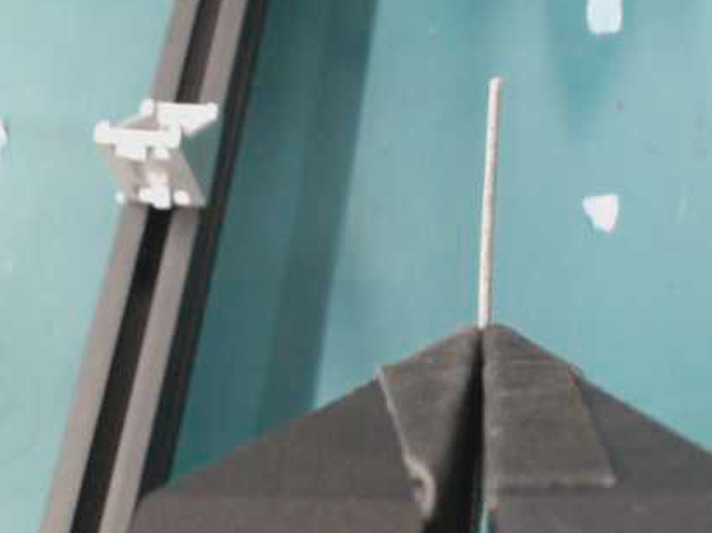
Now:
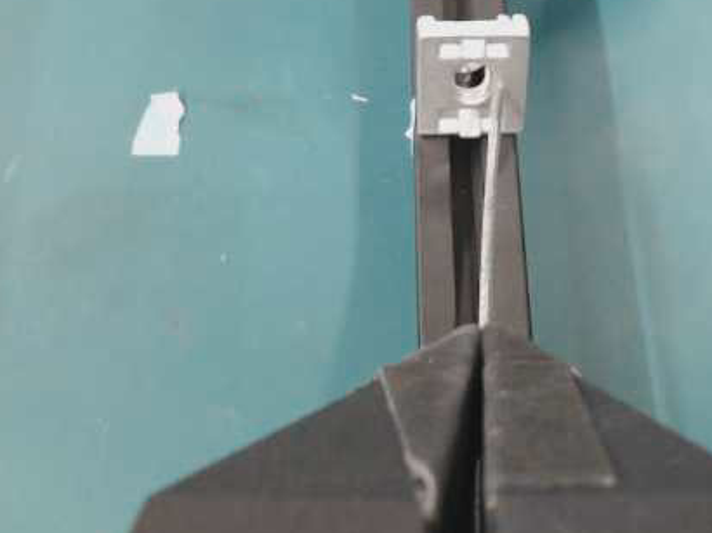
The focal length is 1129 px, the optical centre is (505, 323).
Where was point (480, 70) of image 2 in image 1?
[157, 163]
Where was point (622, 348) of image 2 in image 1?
[300, 375]
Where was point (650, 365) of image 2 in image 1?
[318, 392]
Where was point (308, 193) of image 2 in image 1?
[86, 219]
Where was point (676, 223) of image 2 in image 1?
[374, 274]
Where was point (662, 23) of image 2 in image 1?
[416, 93]
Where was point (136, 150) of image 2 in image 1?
out of view
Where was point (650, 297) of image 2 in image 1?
[334, 335]
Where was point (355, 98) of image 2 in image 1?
hidden
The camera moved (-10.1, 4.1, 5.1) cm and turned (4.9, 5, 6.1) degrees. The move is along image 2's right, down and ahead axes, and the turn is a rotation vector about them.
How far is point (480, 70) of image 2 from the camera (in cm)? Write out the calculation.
Same point in image 1: (157, 163)
Lens distortion: small
Without the rotation = (157, 163) rotated by (-4.9, -5, -6.1) degrees = (38, 301)
Parallax in x = 38 - 480 = -442 px
Pixels from centre = 38 - 505 = -467 px
Depth = (focal length * move right - pixels from centre * move ahead) / parallax = (1129 * (-10.1) - (-467) * 5.1) / (-442) = (-11402.9 - (-2381.7)) / (-442) = -9021.2 / (-442) = 20.4 cm
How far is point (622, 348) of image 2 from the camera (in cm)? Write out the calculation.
Same point in image 1: (300, 375)
Lens distortion: small
Without the rotation = (300, 375) rotated by (-4.9, -5, -6.1) degrees = (206, 502)
Parallax in x = 206 - 622 = -416 px
Pixels from centre = 206 - 505 = -299 px
Depth = (focal length * move right - pixels from centre * move ahead) / parallax = (1129 * (-10.1) - (-299) * 5.1) / (-416) = (-11402.9 - (-1524.9)) / (-416) = -9878 / (-416) = 23.7 cm
